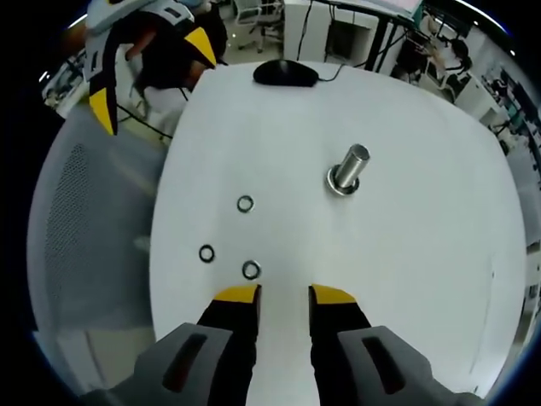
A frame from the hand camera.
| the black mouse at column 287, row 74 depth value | 24.0 centimetres |
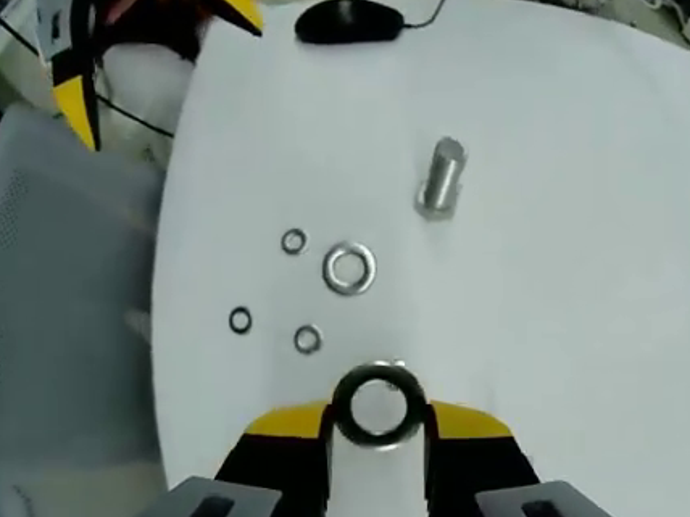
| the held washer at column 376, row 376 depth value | 13.0 centimetres |
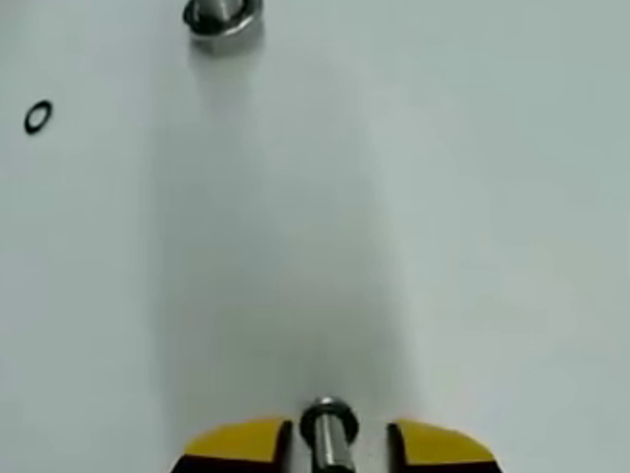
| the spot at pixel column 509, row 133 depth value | 15.9 centimetres |
